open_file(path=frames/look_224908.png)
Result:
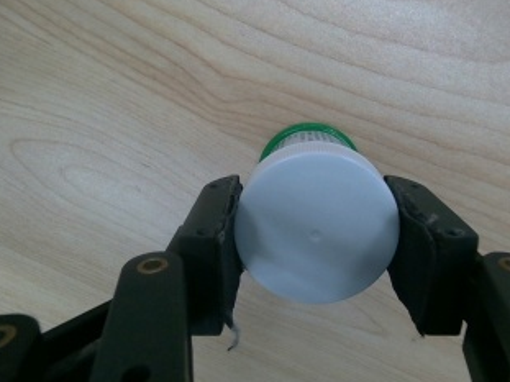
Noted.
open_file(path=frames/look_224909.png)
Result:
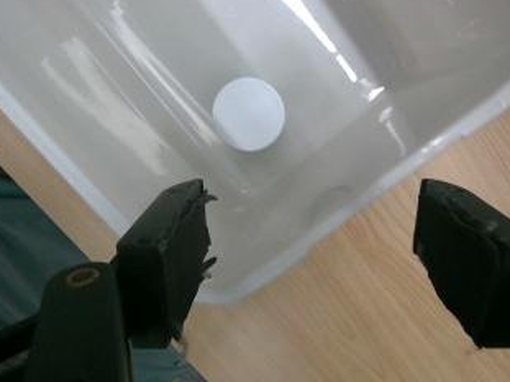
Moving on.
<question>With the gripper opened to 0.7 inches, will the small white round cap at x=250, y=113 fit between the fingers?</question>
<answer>nope</answer>
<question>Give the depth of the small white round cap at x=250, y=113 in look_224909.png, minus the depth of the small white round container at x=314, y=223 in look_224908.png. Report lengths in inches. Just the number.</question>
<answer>4.9</answer>
